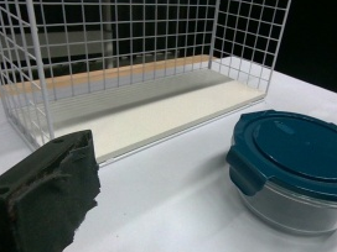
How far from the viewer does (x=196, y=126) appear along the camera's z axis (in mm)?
395

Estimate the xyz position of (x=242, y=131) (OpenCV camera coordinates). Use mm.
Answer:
(74, 6, 262)

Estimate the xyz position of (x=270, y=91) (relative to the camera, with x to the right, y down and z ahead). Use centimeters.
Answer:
(21.7, -7.3, 54.8)

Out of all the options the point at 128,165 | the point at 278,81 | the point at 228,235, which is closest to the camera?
the point at 228,235

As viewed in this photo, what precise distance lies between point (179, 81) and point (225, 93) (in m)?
0.090

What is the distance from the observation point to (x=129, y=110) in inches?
15.71

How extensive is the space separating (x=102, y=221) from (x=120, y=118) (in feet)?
0.542

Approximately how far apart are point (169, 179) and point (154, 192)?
0.082 ft

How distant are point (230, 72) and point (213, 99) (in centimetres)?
18.4

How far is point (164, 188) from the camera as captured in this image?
28.4cm

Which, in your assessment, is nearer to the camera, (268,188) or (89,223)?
(268,188)

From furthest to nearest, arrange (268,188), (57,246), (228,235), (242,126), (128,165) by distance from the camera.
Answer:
(128,165) → (242,126) → (228,235) → (268,188) → (57,246)

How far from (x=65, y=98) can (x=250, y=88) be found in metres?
0.332

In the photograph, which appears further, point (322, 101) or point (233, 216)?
point (322, 101)

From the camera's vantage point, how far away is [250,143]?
24.5 centimetres

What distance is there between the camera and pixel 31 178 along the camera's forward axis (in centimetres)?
6.2

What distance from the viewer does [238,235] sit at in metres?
0.235

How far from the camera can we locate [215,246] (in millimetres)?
225

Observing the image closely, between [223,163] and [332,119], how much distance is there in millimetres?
274

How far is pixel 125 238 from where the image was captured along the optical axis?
0.229m

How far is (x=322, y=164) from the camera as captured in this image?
221mm

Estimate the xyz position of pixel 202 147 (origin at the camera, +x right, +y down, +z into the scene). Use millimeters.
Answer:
(46, 29, 355)

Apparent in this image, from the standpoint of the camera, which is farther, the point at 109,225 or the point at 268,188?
the point at 109,225
